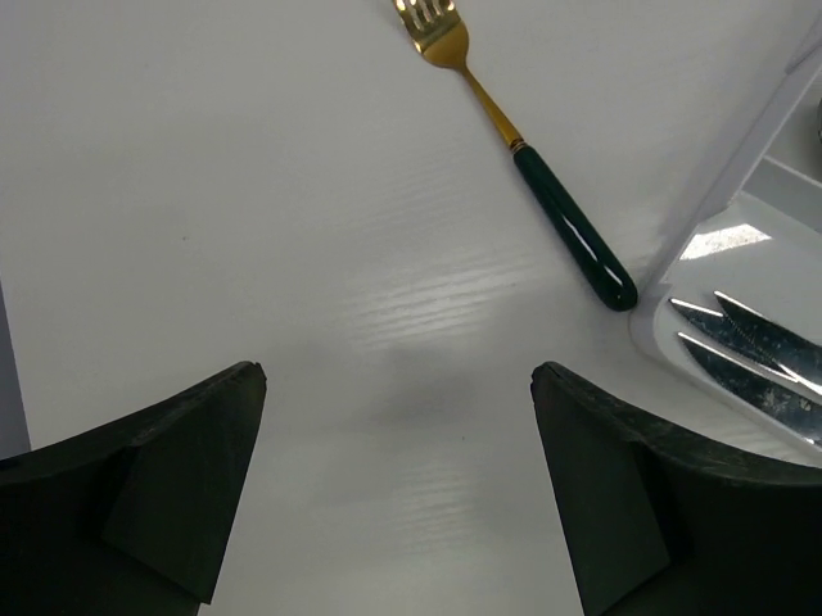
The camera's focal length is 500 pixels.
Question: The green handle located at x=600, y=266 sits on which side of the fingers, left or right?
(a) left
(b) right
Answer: (b)

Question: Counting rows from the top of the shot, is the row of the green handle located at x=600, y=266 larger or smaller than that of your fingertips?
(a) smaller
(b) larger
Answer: (a)

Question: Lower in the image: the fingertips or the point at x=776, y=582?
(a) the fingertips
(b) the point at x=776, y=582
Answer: (b)

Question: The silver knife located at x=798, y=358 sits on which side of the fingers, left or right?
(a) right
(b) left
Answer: (a)

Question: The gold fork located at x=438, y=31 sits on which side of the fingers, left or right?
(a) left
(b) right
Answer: (b)

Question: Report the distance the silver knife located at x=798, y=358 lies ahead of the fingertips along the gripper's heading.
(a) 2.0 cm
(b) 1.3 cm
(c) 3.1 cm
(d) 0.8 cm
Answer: (c)

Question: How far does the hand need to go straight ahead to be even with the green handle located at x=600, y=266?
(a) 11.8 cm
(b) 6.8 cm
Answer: (b)

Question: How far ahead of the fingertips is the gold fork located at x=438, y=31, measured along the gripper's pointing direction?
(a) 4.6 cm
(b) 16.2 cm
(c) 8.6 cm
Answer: (b)

